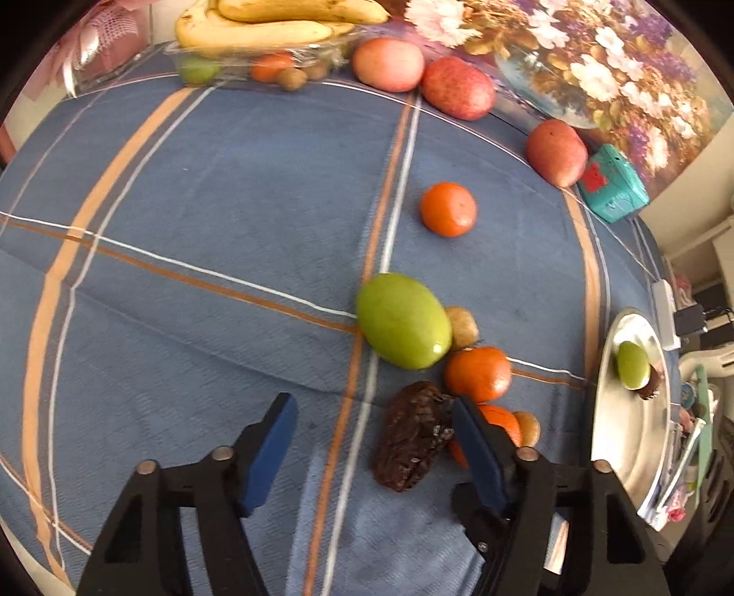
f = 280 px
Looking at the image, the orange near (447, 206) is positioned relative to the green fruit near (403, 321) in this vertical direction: up.
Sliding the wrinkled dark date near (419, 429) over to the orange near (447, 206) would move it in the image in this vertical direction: up.
